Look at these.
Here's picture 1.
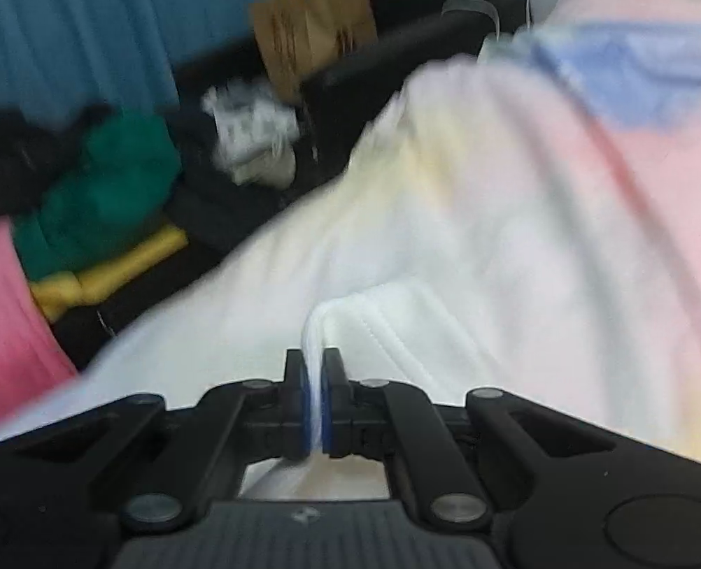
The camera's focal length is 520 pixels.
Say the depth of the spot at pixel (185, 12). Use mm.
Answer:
roughly 1163 mm
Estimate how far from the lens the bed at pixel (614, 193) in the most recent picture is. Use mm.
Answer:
roughly 292 mm
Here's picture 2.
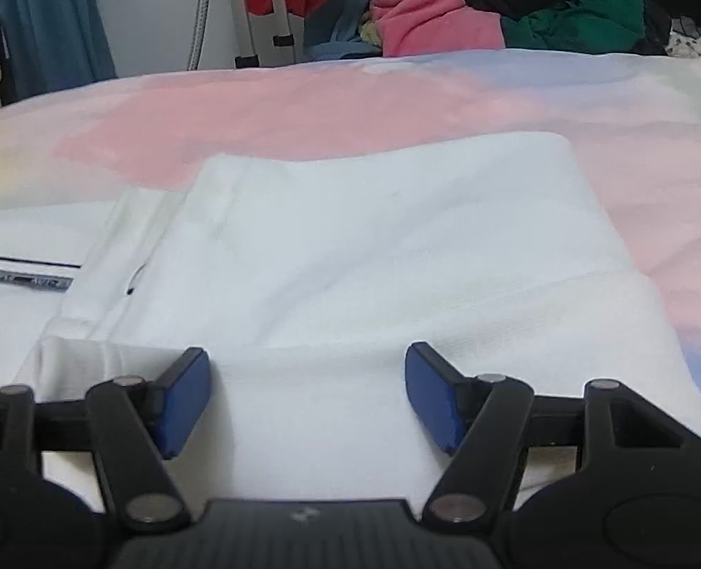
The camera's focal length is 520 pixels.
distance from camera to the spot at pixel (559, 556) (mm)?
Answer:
roughly 52 mm
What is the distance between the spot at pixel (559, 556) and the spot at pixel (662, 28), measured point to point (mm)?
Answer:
roughly 1262 mm
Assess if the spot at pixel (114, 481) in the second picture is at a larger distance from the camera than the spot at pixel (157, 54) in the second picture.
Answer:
no
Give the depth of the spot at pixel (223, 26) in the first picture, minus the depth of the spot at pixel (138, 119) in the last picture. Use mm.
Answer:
785 mm
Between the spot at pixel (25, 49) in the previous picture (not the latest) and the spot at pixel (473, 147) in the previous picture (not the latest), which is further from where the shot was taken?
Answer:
the spot at pixel (25, 49) in the previous picture (not the latest)
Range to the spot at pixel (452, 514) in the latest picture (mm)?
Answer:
roughly 59 mm
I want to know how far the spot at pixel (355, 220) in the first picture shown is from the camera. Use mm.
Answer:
roughly 333 mm
